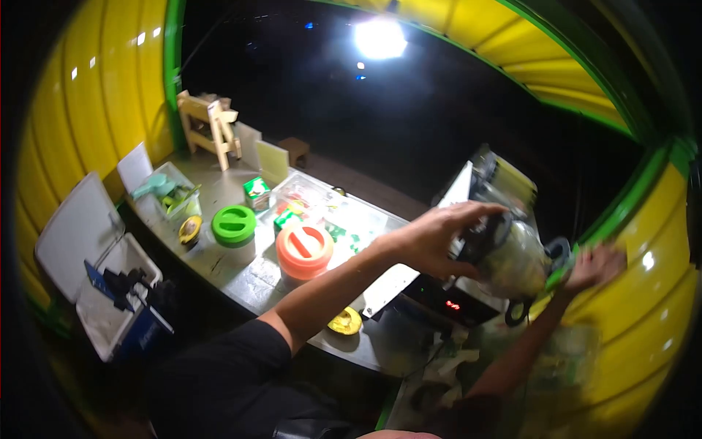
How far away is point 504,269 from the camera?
26.8 centimetres

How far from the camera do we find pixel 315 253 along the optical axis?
50.1 centimetres

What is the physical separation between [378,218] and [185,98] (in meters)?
0.939

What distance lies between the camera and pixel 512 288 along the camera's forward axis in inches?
10.62

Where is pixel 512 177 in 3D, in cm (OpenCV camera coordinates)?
(32.2, -7.4, 39.7)

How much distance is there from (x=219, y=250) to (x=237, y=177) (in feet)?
1.217

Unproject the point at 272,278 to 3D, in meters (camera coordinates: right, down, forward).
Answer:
(-0.275, 0.205, 0.645)

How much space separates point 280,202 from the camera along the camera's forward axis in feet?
2.548

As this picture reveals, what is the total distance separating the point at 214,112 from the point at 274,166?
326mm

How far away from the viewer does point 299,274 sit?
48.2 centimetres

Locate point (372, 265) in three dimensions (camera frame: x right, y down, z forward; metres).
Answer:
(0.017, 0.072, 0.303)

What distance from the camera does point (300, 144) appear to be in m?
2.291

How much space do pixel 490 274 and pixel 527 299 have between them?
9.2cm

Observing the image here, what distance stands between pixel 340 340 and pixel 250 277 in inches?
12.92

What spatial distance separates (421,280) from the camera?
40.5 centimetres

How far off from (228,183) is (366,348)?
2.699 feet

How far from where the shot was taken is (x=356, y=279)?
312 mm

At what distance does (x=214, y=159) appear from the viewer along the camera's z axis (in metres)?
0.870
